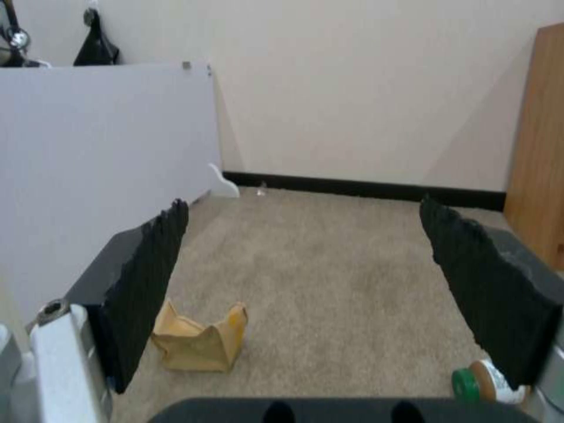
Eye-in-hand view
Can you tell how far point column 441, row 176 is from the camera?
~1018 millimeters

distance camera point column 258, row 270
~771 millimeters

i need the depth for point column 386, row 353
~531 millimeters

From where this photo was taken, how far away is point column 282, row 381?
~496 millimeters

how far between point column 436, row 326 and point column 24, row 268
~862 millimeters

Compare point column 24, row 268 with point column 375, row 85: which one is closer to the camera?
Point column 24, row 268

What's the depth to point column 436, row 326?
~577 millimeters

